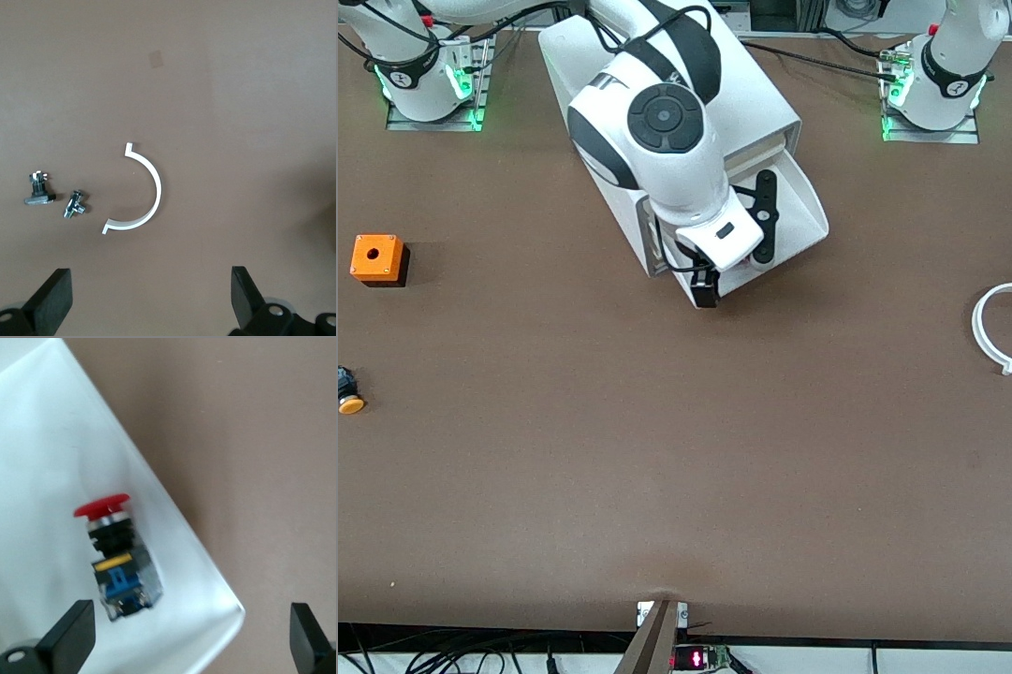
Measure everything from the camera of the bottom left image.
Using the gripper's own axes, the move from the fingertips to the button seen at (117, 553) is 5.3 centimetres left, 1.2 centimetres up and 5.4 centimetres forward.
